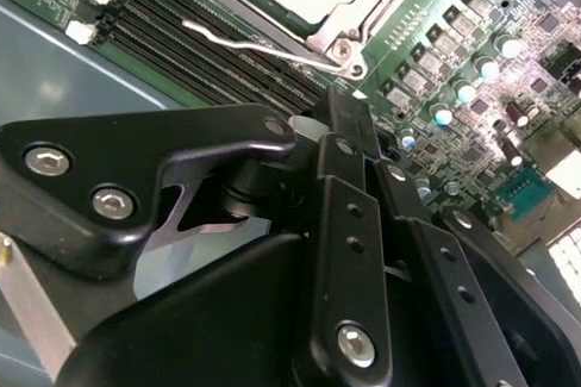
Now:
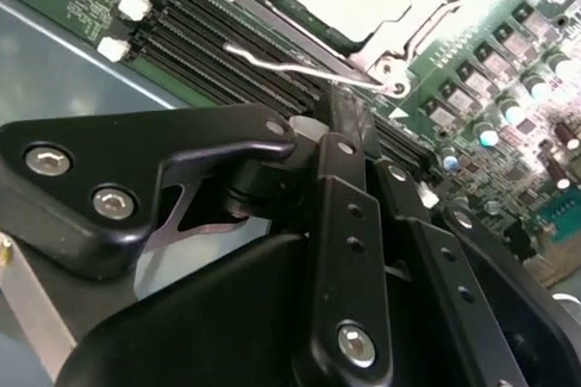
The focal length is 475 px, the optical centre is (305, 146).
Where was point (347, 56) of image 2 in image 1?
[305, 39]
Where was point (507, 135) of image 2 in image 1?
[462, 115]
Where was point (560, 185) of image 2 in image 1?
[513, 162]
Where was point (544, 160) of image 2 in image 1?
[499, 140]
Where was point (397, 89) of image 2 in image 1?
[355, 72]
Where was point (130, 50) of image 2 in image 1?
[97, 34]
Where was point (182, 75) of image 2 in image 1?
[149, 60]
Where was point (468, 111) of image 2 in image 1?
[423, 92]
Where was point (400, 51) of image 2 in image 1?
[355, 33]
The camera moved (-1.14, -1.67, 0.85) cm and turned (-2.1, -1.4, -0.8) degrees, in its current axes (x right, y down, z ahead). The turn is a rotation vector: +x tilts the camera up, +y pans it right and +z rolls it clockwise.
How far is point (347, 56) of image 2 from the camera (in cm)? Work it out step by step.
In image 1: (305, 39)
Lens distortion: small
With the camera's turn undone = (305, 39) rotated by (2.1, 1.4, 0.8) degrees = (318, 21)
Shift in y = 21 - 56 = -35 px
Pixels from centre = 21 - 146 = -125 px
Depth = (focal length * move down - pixels from centre * move ahead) / shift = (475 * (-1.67) - (-125) * 0.85) / (-35) = (-793.25 - (-106.25)) / (-35) = -687 / (-35) = 19.6 cm
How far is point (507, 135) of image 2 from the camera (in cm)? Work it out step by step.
In image 1: (462, 115)
Lens distortion: small
With the camera's turn undone = (462, 115) rotated by (2.1, 1.4, 0.8) degrees = (476, 99)
Shift in y = 99 - 135 = -36 px
Pixels from centre = 99 - 146 = -47 px
Depth = (focal length * move down - pixels from centre * move ahead) / shift = (475 * (-1.67) - (-47) * 0.85) / (-36) = (-793.25 - (-39.95)) / (-36) = -753.3 / (-36) = 20.9 cm
